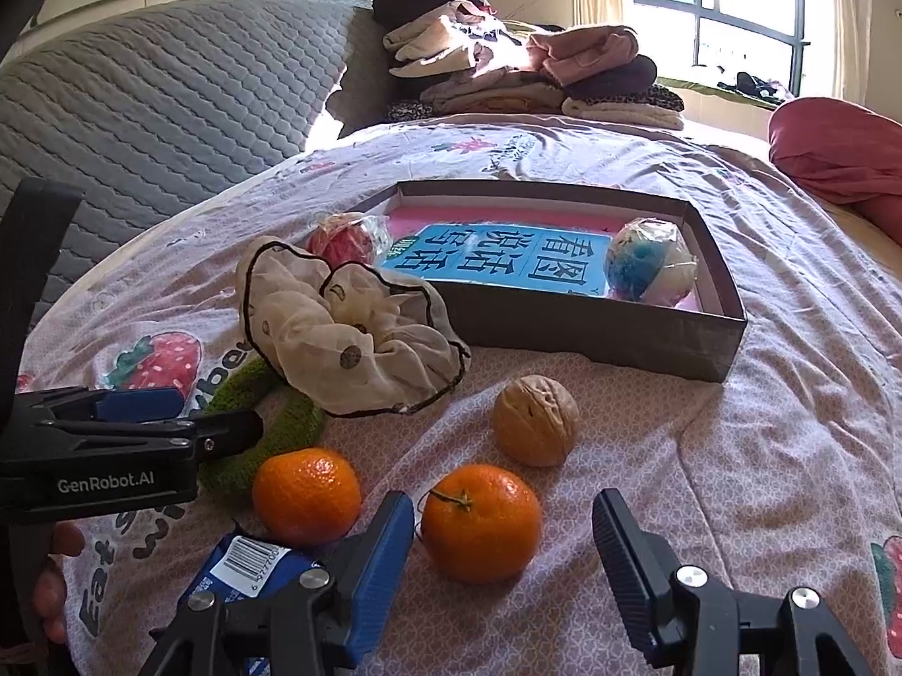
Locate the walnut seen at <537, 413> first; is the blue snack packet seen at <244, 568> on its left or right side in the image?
Left.
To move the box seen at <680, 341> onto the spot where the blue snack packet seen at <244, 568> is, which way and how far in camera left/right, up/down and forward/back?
16.7 cm left / 8.0 cm down / 8.1 cm back.
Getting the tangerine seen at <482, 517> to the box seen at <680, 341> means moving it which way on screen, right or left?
Right.
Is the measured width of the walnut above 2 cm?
Yes.
